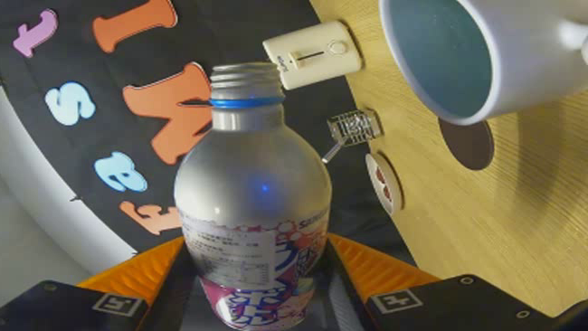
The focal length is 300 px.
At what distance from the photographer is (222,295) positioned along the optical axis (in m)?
0.119

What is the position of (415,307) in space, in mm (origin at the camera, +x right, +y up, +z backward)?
(38, -50, -75)

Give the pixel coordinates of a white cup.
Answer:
[521,37]

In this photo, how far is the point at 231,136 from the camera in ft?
0.332

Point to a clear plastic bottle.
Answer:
[251, 195]

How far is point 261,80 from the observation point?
97 millimetres

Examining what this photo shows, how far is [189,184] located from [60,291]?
6.6 cm

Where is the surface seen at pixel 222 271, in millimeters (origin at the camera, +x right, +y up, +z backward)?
(-27, -50, -110)

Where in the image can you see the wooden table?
[566,222]

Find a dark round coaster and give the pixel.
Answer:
(467, 144)

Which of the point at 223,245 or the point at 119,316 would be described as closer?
the point at 119,316

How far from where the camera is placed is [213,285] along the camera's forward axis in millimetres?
119

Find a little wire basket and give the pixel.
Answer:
[354,127]

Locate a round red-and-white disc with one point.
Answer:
(383, 182)

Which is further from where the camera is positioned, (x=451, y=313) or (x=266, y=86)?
(x=266, y=86)

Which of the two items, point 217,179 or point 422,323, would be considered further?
point 217,179

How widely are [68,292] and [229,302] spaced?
7.2 centimetres

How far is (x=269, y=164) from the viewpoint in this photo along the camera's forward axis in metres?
0.099

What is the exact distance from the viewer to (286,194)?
0.098 meters

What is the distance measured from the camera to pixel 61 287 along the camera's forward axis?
6.8 cm

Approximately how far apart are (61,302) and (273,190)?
0.084 metres

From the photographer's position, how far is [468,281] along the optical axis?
0.083 m

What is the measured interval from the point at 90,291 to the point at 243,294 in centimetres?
6.3
